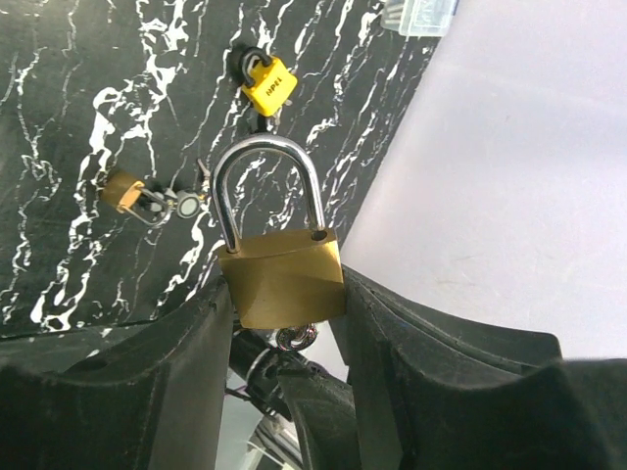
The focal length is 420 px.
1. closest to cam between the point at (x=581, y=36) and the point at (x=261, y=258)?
the point at (x=261, y=258)
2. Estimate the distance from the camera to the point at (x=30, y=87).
about 0.264m
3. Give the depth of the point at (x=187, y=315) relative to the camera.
about 0.104m
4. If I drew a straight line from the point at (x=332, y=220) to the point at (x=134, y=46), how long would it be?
about 0.453m
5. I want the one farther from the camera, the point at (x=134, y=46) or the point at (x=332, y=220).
the point at (x=332, y=220)
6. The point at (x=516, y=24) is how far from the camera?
about 0.730m
